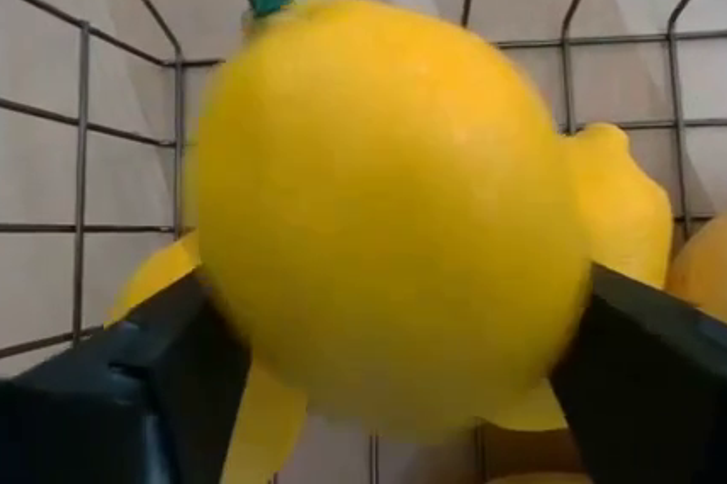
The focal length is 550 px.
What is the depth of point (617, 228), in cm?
10.6
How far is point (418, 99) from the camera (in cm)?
6.8
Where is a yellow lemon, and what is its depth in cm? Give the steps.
Position in the image: (386, 213)
Opposite edges: (202, 260), (565, 166)
Size in pixels = sqrt((565 - 202)**2 + (260 - 166)**2) = 375 px
True size ~ 5.2 cm
Depth = focal length * true size / size in pixels = 550 * 5.2 / 375 = 7.6 cm
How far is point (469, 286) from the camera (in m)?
0.072
